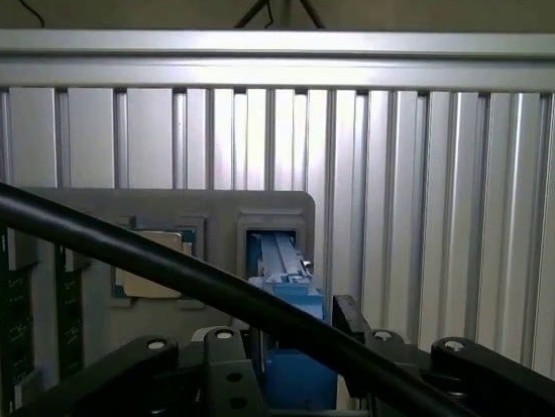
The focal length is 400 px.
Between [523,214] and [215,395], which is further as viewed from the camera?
[523,214]

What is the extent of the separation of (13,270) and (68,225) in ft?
0.700

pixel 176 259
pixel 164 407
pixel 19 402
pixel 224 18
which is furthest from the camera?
pixel 224 18

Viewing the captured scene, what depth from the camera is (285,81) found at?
0.260m

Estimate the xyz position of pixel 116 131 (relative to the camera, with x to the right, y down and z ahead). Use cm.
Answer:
(-10.8, -5.1, 26.1)

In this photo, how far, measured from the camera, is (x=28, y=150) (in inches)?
10.16

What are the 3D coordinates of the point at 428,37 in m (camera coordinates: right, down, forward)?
(0.098, -0.111, 0.258)

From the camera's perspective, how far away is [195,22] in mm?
1058

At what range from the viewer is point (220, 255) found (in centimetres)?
25.7

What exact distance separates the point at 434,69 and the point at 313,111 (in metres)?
0.084

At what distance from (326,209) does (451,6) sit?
1097 millimetres

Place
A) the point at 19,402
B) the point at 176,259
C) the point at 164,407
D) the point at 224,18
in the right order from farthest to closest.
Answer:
the point at 224,18
the point at 19,402
the point at 164,407
the point at 176,259

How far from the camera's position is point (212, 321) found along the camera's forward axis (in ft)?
0.862

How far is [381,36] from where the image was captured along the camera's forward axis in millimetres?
258

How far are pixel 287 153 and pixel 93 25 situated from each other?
1.041 m

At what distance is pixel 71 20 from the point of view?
41.15 inches

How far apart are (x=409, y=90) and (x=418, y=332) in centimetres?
16.4

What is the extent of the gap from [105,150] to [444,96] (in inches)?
8.98

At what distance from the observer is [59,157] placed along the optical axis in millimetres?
259

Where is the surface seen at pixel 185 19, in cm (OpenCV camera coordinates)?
(-25.0, -51.2, 105.6)

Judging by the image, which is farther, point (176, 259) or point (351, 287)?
point (351, 287)

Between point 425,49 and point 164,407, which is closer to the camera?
point 164,407

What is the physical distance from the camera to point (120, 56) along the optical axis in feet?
0.845
